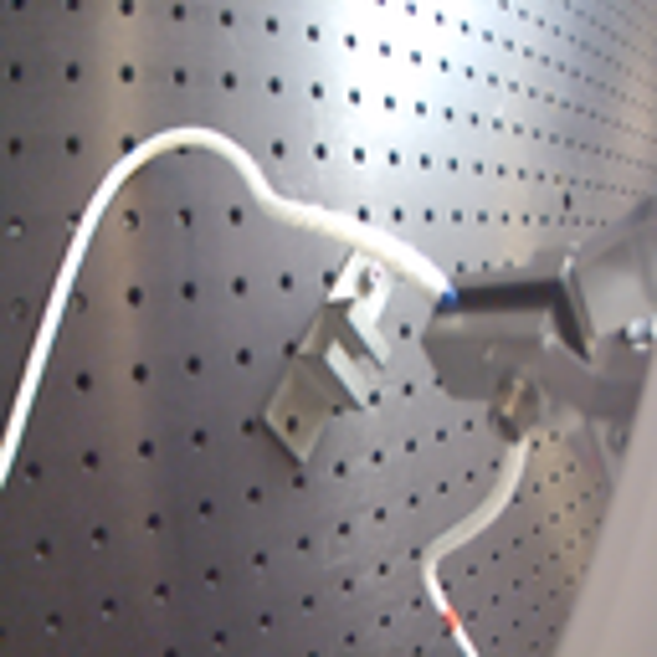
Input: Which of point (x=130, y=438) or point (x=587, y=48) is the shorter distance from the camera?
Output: point (x=130, y=438)
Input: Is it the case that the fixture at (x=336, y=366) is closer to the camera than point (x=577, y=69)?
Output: yes
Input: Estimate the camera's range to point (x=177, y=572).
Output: around 22.2 cm
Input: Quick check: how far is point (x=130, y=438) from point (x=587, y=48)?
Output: around 44.3 cm
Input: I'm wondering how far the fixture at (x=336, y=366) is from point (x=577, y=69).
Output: around 32.7 cm
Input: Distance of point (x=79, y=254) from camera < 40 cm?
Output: yes
